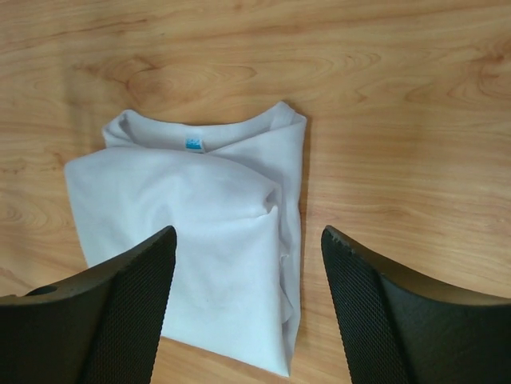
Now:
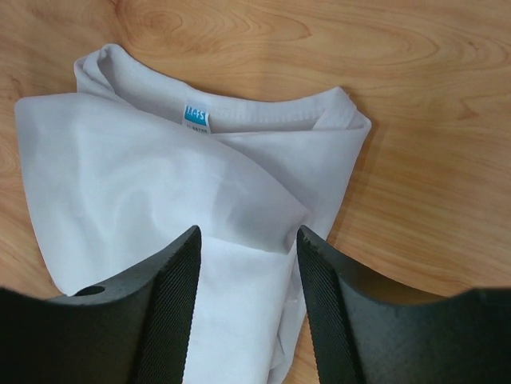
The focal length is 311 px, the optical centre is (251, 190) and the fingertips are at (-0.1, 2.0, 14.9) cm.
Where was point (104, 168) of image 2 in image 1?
[136, 195]
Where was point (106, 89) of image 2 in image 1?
[126, 141]
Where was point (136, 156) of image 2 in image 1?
[157, 179]
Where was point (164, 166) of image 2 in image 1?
[177, 181]
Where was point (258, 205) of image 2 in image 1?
[244, 189]
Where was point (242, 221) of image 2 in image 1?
[236, 201]
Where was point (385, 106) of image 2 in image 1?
[313, 106]
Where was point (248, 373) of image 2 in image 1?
[266, 322]
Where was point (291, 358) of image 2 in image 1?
[299, 310]
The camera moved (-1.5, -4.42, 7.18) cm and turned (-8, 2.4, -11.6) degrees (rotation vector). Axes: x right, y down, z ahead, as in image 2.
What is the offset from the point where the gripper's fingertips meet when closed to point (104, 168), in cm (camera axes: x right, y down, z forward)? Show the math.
Same point in image 1: (136, 195)
Lens distortion: small
Without the rotation = (136, 195) rotated by (8, -2.4, 11.6) degrees = (125, 126)
Disparity in y = 126 − 168 = -42 px
Pixels from centre = 126 − 190 = -64 px
Depth = (focal length × move down − pixels from centre × move ahead) ÷ disparity = (311 × (-4.42) − (-64) × 7.18) ÷ (-42) = (-1374.62 − (-459.52)) ÷ (-42) = -915.1 ÷ (-42) = 21.8 cm
Right of the camera ≈ -10.4 cm
Down from the camera ≈ -1.6 cm
From the fingertips = (right, down, depth) − fingertips = (-10.4, -1.6, 21.8) − (-0.1, 2.0, 14.9) = (-10.3, -3.6, 6.9) cm
Is that point where the fingertips would close? no
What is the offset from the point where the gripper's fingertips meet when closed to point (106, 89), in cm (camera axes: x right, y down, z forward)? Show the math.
Same point in image 1: (126, 141)
Lens distortion: small
Without the rotation = (126, 141) rotated by (8, -2.4, 11.6) degrees = (123, 67)
Disparity in y = 67 − 89 = -22 px
Pixels from centre = 67 − 190 = -123 px
Depth = (focal length × move down − pixels from centre × move ahead) ÷ disparity = (311 × (-4.42) − (-123) × 7.18) ÷ (-22) = (-1374.62 − (-883.14)) ÷ (-22) = -491.48 ÷ (-22) = 22.3 cm
Right of the camera ≈ -10.6 cm
Down from the camera ≈ -7.4 cm
From the fingertips = (right, down, depth) − fingertips = (-10.6, -7.4, 22.3) − (-0.1, 2.0, 14.9) = (-10.5, -9.4, 7.4) cm
Is that point where the fingertips would close? no
